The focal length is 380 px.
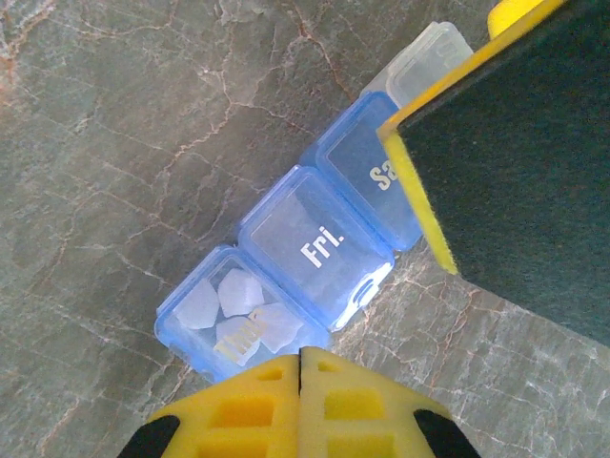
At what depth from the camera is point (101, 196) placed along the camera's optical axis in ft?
0.335

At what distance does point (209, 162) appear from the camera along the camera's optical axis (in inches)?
4.32

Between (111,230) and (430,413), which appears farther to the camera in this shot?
(111,230)

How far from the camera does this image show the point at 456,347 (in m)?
0.142

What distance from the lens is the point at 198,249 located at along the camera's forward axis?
0.111 m

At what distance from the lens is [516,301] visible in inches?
2.79

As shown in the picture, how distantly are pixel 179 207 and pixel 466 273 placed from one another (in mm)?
78

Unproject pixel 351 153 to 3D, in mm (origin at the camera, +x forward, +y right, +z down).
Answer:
(98, 13, -20)

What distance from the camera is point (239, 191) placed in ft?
0.371

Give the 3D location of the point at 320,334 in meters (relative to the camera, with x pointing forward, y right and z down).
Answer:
(0.105, 0.006, 0.029)

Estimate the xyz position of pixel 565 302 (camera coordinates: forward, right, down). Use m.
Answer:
(0.061, 0.044, 0.012)

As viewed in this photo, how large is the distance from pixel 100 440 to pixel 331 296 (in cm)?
7.9

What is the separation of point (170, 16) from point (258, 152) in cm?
4.4

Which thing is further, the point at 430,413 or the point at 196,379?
the point at 196,379

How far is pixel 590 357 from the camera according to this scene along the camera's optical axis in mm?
163

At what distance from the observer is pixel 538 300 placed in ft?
0.216

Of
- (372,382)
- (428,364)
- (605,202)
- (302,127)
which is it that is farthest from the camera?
(428,364)

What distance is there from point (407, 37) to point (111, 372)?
0.459ft

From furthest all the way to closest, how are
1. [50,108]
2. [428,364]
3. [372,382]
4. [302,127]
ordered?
[428,364]
[302,127]
[50,108]
[372,382]

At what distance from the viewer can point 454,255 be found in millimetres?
75

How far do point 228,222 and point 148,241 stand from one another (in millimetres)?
23

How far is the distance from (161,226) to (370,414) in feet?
0.245
